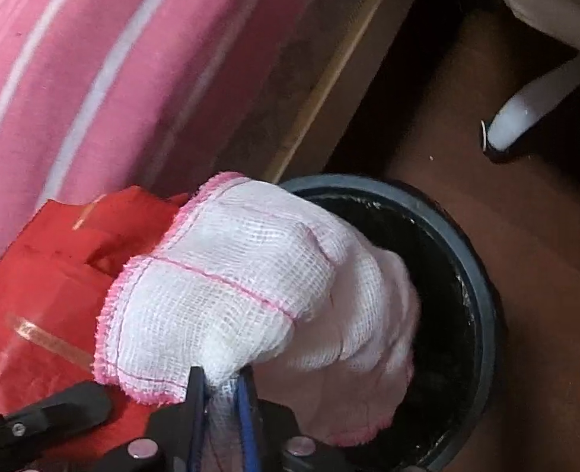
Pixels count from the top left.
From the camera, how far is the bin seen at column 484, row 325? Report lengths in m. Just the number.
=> 0.235
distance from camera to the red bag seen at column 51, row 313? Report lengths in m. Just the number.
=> 0.128
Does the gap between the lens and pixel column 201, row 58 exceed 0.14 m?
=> Yes.
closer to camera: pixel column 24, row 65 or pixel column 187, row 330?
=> pixel column 187, row 330
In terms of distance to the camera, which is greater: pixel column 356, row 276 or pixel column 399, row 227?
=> pixel column 399, row 227
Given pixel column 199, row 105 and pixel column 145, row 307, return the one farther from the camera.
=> pixel column 199, row 105
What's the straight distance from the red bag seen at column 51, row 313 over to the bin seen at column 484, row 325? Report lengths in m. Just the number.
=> 0.269
